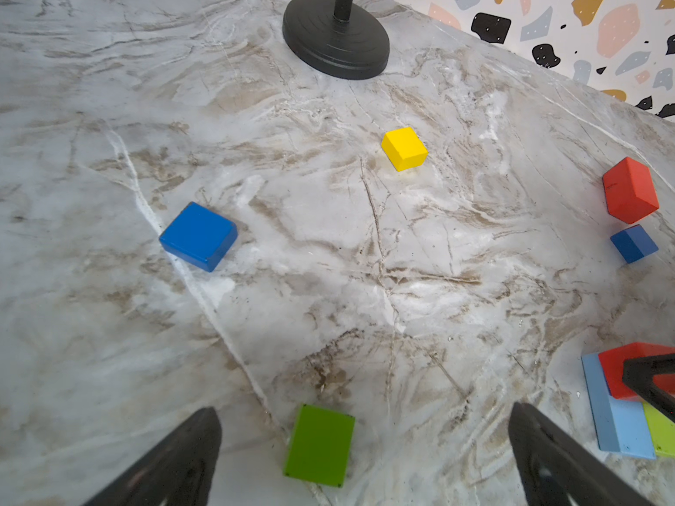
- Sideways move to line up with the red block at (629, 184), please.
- 0.280 m right or so.
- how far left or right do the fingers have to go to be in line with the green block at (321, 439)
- 0.022 m left, approximately.
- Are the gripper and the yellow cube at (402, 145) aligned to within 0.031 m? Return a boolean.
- False
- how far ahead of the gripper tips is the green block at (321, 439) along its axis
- Roughly 0.032 m.
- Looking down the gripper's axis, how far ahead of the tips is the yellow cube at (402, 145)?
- It's 0.209 m.
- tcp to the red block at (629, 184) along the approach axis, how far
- Looks like 0.246 m.
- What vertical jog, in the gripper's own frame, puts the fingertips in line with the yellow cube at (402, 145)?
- Move the gripper 0.054 m up.
